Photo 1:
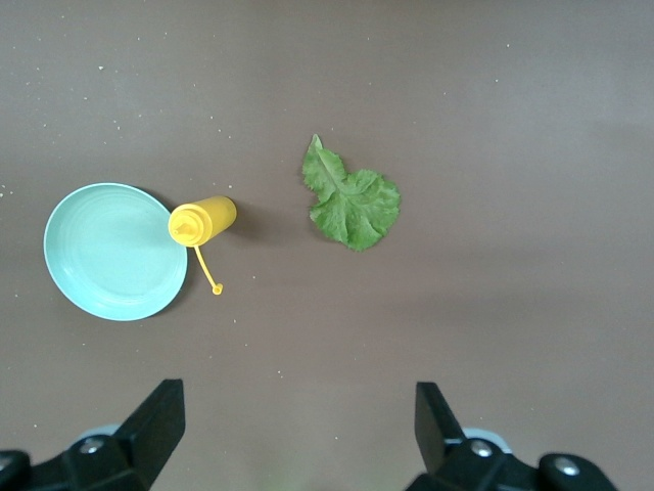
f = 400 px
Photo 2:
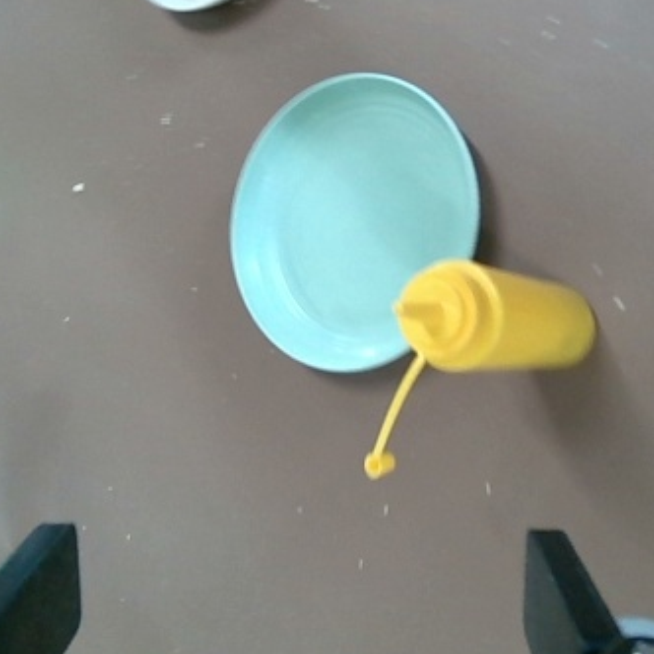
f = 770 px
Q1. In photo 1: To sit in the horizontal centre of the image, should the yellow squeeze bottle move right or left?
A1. right

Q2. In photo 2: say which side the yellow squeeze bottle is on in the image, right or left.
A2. right

